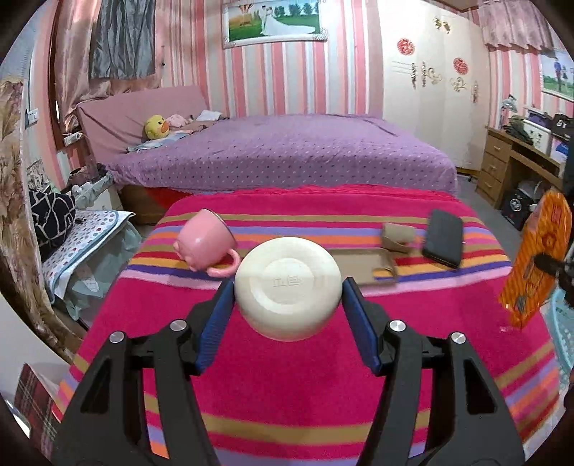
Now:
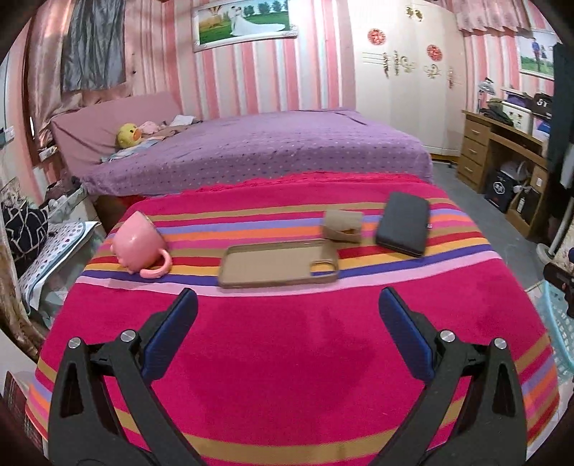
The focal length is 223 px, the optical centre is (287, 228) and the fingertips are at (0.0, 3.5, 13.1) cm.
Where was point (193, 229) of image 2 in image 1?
[256, 231]
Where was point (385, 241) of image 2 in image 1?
[430, 253]
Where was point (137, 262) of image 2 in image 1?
[205, 260]
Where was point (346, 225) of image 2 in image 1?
[403, 238]
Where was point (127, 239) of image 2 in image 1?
[195, 237]
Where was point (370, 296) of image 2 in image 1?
[423, 300]
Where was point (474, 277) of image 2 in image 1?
[499, 288]
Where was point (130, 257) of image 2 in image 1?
[198, 255]
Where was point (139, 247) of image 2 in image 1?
[208, 245]
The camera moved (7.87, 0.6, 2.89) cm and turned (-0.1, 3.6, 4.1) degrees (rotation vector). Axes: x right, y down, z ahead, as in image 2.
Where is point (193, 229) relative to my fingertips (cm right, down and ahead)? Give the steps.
In image 1: (256, 231)
Lens distortion: too large to triangulate
Depth by eye: about 34.5 cm
Right of the camera: about -15.5 cm
Down from the camera: about 0.3 cm
Offset = (right, down, depth) - fingertips = (-15.5, 0.3, 34.5) - (0.0, 3.5, 13.1) = (-15.5, -3.2, 21.4) cm
Between the fingers? no
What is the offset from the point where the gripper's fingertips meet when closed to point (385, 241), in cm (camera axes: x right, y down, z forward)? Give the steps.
In image 1: (430, 253)
Lens distortion: too large to triangulate
Depth by eye: about 28.3 cm
Right of the camera: about 13.4 cm
Down from the camera: about 1.8 cm
Offset = (right, down, depth) - fingertips = (13.4, 1.8, 28.3) - (0.0, 3.5, 13.1) = (13.4, -1.7, 15.2) cm
Between the fingers? no
